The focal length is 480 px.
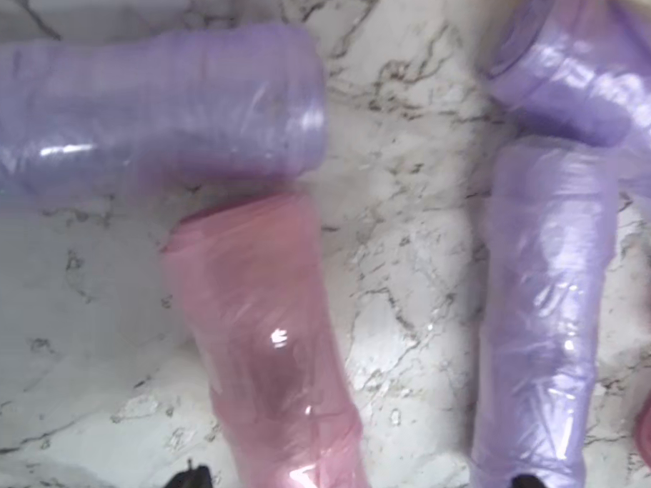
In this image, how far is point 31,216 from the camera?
0.438 feet

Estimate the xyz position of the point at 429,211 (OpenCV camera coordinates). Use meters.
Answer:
(0.034, -0.010, 0.153)

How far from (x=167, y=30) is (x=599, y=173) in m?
0.125

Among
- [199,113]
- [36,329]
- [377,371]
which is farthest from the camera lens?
[377,371]

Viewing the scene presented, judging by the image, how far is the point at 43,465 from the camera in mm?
145

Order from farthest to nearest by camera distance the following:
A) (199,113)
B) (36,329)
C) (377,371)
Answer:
(377,371)
(36,329)
(199,113)

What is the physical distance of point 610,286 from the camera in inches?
6.76

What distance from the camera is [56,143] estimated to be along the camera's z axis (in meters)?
0.104

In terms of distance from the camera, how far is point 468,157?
153mm

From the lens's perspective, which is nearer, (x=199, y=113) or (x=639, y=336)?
(x=199, y=113)

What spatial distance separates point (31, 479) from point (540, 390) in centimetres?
14.8

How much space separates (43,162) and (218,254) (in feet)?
0.134

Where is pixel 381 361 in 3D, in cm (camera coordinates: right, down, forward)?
(1.9, 3.6, 15.9)

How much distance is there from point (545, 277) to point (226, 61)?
0.099 meters

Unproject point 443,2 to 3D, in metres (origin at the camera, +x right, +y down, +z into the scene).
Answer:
(0.037, -0.070, 0.144)

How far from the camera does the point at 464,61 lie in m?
0.148

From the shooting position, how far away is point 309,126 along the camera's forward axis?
4.50 inches

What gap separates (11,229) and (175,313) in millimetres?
48

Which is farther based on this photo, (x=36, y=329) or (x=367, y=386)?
(x=367, y=386)

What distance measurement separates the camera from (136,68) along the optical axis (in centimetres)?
10.7

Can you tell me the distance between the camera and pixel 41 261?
13.6 cm

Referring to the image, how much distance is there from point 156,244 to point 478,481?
0.122m

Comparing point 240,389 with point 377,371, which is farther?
point 377,371
